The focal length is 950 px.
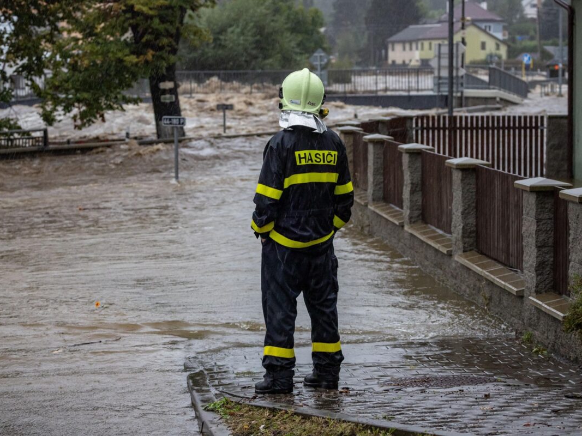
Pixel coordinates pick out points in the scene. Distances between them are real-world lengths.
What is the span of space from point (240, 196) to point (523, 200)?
12.8 m

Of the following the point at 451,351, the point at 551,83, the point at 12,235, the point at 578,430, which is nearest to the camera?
the point at 578,430

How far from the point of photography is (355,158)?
54.8 ft

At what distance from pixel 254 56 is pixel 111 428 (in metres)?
68.2

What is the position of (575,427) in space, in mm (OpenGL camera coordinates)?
(1407, -1039, -4693)

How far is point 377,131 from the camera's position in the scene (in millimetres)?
18471

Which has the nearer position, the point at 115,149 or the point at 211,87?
the point at 115,149

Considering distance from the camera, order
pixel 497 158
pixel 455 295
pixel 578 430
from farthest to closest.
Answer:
1. pixel 497 158
2. pixel 455 295
3. pixel 578 430

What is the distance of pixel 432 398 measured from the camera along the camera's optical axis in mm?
5521

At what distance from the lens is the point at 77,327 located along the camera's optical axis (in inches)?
328

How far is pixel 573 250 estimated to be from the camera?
695 centimetres

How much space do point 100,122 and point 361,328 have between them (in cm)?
3644

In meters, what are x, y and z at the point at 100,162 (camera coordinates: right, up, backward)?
(-5.78, 1.70, -28.74)

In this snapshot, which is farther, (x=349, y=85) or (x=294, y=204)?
(x=349, y=85)

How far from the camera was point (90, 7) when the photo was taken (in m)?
31.1

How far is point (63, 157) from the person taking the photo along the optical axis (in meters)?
29.9

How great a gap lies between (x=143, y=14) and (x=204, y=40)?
10.4ft

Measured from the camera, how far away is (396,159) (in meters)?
13.3

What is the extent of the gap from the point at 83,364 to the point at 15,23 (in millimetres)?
24059

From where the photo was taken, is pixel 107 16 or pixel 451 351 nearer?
pixel 451 351

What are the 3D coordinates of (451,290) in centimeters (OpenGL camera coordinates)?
(172, -78, -1014)

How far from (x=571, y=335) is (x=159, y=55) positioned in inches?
1031

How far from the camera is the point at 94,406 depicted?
5787 millimetres
